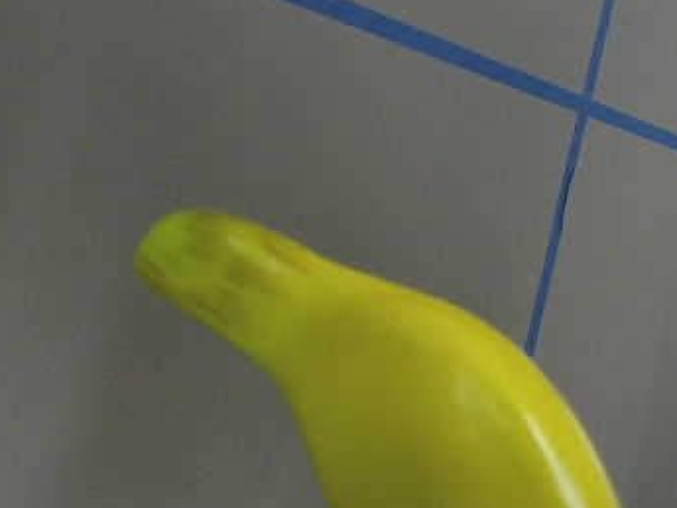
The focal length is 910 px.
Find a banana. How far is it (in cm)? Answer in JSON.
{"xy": [463, 479], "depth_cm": 12.7}
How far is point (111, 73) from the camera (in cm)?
32.0
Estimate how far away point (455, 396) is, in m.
0.133
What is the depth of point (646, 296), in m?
0.618
